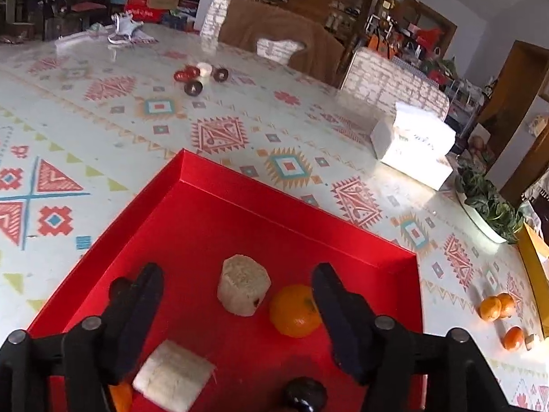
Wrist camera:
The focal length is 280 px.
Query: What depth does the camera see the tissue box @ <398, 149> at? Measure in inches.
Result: Close to 14.6 inches.
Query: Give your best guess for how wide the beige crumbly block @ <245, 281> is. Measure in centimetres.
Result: My estimate is 3.0 centimetres.
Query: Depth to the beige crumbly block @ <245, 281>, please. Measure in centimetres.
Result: 16.6 centimetres.
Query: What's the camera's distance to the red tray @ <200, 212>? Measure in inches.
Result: The depth is 9.0 inches.
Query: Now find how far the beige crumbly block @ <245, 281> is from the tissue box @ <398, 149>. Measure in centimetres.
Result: About 34.0 centimetres.
